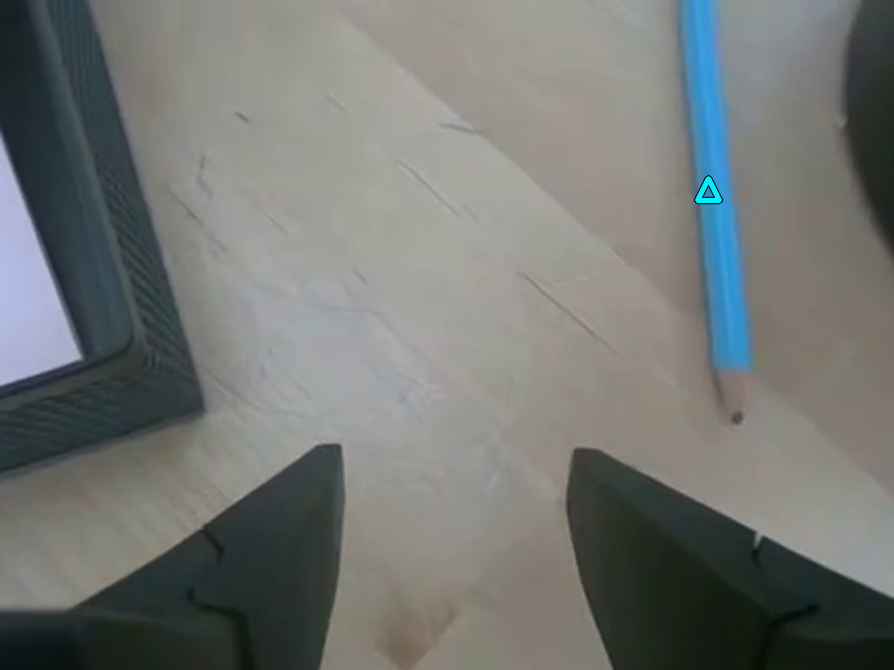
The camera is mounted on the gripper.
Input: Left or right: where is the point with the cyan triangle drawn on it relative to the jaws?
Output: Right
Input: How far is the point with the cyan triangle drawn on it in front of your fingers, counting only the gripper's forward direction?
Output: 2.7 inches
